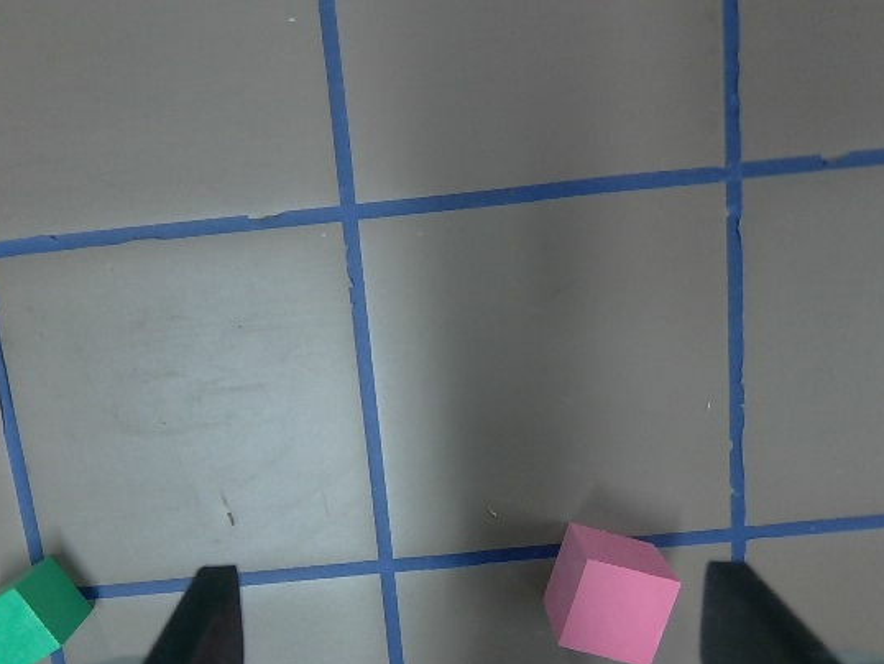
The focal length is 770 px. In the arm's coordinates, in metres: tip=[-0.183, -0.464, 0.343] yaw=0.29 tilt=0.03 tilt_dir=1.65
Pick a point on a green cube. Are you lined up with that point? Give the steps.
Green cube: at (28, 620)
Going straight down, the gripper lands at: (442, 361)
Offset right in the image ≈ -0.259 m
Offset up in the image ≈ -0.150 m
Image right, in the arm's axes = (cos(yaw), sin(yaw)) = (cos(0.29), sin(0.29)) = (0.958, 0.286)
Image up, in the arm's axes = (-sin(yaw), cos(yaw)) = (-0.286, 0.958)
Move = offset right × image right + offset up × image up = -0.259 × (0.958, 0.286) + (-0.150) × (-0.286, 0.958) = (-0.205, -0.218) m
Goal = tip + move = (-0.183, -0.464) + (-0.205, -0.218) = (-0.388, -0.682) m
Distance to move = √((-0.205)² + (-0.218)²) = 0.299 m
Lined up (within 0.02 m)? 0.299 ≥ 0.02, so no
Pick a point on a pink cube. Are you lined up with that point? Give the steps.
Pink cube: at (612, 590)
Going straight down, the gripper lands at: (442, 361)
Offset right in the image ≈ 0.098 m
Offset up in the image ≈ -0.131 m
Image right, in the arm's axes = (cos(yaw), sin(yaw)) = (cos(0.29), sin(0.29)) = (0.958, 0.286)
Image up, in the arm's axes = (-sin(yaw), cos(yaw)) = (-0.286, 0.958)
Move = offset right × image right + offset up × image up = 0.098 × (0.958, 0.286) + (-0.131) × (-0.286, 0.958) = (0.131, -0.097) m
Goal = tip + move = (-0.183, -0.464) + (0.131, -0.097) = (-0.052, -0.561) m
Distance to move = √(0.131² + (-0.097)²) = 0.163 m
Lined up (within 0.02 m)? 0.163 ≥ 0.02, so no
